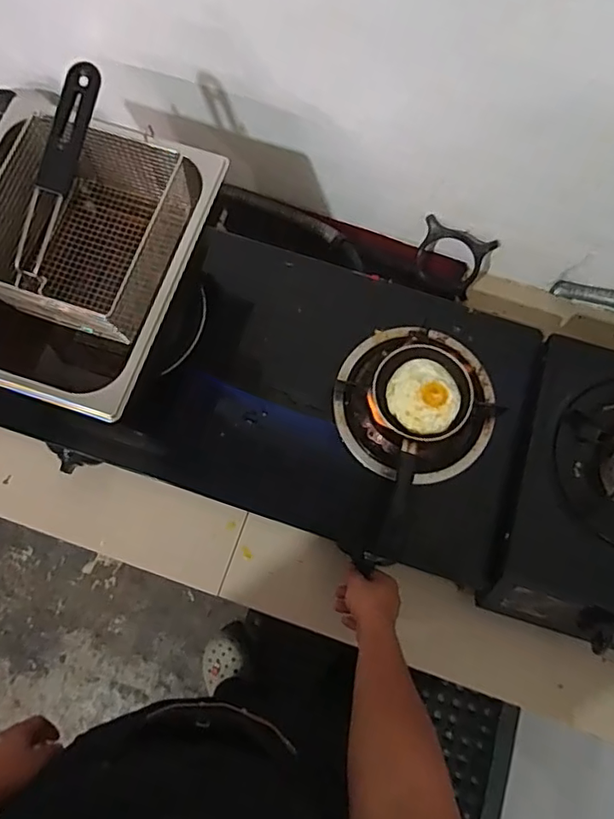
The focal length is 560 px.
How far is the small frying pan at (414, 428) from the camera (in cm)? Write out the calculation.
Edges: (464, 363), (354, 563)
Actual span ≈ 27.7 cm
Span in the image = √((464 - 354)² + (563 - 363)²) = 228 px
Distance from the camera = focal length · actual span / span in the image = 560 · 27.7 / 228 = 68.0 cm
